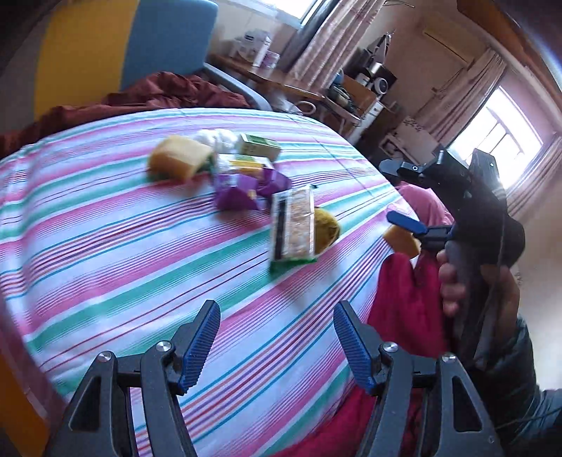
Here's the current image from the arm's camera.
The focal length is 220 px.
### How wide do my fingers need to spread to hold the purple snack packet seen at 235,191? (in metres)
0.049m

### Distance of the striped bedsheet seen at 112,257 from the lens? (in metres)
0.158m

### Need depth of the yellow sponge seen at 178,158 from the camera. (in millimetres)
226mm

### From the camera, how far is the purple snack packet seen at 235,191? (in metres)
0.240m

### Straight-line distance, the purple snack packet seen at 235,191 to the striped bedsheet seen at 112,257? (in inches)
6.0in

